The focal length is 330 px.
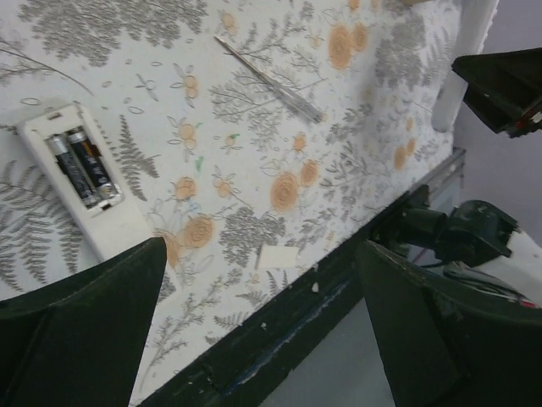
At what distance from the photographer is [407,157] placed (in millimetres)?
532

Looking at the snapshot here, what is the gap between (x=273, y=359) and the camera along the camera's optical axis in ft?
1.26

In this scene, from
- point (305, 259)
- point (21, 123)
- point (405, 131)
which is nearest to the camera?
point (21, 123)

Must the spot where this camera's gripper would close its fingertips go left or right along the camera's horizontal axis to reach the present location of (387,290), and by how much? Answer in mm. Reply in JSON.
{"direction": "right", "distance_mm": 43}

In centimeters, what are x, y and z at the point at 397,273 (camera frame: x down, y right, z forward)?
(2.1, 4.2, 10.5)

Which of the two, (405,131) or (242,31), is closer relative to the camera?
(242,31)

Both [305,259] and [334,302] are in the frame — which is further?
[334,302]

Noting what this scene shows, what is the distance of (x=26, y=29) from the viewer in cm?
17.6

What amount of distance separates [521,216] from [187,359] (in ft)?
2.42

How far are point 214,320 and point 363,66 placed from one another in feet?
1.09

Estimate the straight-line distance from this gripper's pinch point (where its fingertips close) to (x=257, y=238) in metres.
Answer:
0.18

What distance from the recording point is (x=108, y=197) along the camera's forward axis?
0.20 metres

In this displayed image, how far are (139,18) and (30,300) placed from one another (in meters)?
0.20

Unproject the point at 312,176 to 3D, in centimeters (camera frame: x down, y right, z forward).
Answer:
(-3.3, 5.4, 37.1)

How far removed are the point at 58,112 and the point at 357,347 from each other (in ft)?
1.73

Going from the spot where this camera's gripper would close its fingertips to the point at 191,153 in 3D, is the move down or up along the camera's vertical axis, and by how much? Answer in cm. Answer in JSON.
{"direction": "up", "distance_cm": 6.0}

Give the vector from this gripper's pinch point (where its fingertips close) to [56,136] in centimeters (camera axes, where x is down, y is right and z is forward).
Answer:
(-5.6, -11.1, 2.9)

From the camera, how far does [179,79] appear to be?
241 millimetres

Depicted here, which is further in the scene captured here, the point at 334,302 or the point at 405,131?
the point at 405,131

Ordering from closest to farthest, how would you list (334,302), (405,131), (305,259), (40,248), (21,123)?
1. (21,123)
2. (40,248)
3. (305,259)
4. (334,302)
5. (405,131)

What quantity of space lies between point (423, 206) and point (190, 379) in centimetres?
49.1

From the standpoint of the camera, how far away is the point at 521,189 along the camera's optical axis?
67.1 centimetres

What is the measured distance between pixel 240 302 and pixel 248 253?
5.0 centimetres

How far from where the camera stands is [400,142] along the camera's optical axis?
50.5 cm

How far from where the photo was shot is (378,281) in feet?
0.40

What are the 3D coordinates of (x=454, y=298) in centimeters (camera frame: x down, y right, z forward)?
(2.3, 4.7, 8.2)

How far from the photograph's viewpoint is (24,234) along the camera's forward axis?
0.632 feet
